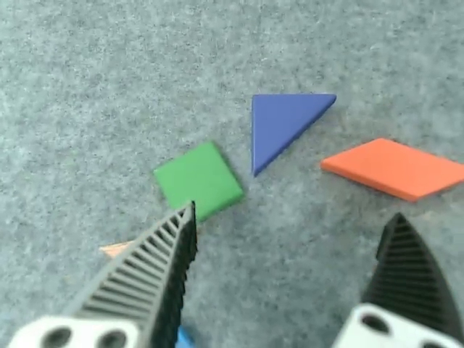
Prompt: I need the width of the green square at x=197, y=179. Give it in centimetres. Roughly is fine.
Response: 3 cm

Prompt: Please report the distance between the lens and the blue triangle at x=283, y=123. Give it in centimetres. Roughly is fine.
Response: 17 cm

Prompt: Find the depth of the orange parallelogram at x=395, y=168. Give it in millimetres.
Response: 154 mm

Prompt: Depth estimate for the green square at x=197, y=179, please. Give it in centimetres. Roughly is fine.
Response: 16 cm

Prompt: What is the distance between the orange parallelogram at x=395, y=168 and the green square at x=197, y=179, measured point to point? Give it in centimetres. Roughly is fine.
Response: 9 cm

